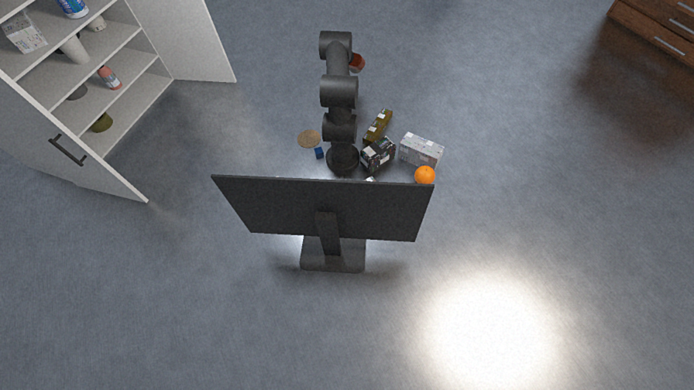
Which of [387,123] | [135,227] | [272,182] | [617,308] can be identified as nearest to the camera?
[272,182]

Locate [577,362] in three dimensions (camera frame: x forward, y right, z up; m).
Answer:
(0.924, 0.654, -0.476)

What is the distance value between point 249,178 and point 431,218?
2.237 feet

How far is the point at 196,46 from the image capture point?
4.690 ft

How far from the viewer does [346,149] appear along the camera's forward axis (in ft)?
3.958

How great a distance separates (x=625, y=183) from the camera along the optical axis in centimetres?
121.5

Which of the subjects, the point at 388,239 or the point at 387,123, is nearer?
the point at 388,239

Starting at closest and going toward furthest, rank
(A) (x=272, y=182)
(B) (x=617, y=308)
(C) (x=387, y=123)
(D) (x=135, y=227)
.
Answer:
1. (A) (x=272, y=182)
2. (B) (x=617, y=308)
3. (D) (x=135, y=227)
4. (C) (x=387, y=123)

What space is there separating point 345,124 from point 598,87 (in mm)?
1223

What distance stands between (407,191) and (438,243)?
0.436 m

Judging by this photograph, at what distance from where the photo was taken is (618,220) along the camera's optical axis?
1140 millimetres

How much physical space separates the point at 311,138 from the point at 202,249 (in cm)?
61.1

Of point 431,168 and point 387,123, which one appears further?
point 387,123

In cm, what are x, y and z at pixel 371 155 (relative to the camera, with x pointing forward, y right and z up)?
(122.7, 9.2, 15.0)

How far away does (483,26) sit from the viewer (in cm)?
173.7

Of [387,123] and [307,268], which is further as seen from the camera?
[387,123]

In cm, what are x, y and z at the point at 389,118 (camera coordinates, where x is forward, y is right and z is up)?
(140.9, 18.6, 33.0)

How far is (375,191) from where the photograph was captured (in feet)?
2.547

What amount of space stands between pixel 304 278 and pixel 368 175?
465 millimetres

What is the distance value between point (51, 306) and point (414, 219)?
3.946ft

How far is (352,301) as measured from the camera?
1035 millimetres

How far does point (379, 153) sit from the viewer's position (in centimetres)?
123.0

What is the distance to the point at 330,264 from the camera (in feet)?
3.577
